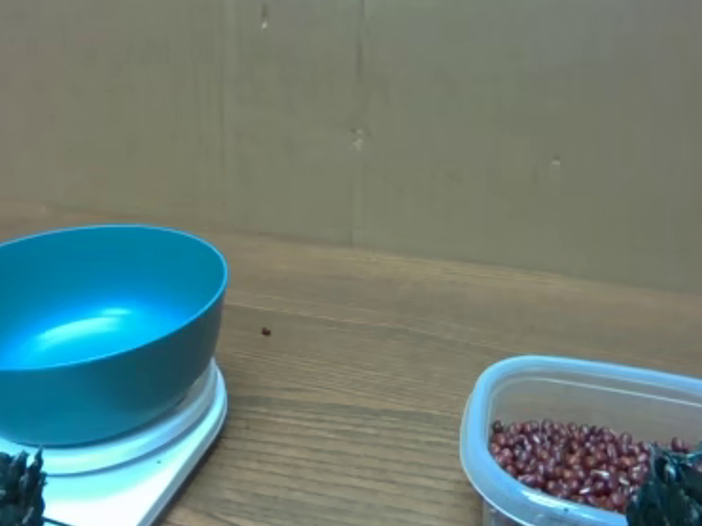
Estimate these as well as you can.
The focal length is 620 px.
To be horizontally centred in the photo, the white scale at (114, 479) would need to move right.
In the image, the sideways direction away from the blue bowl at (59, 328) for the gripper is right.
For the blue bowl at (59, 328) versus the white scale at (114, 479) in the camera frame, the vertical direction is up.
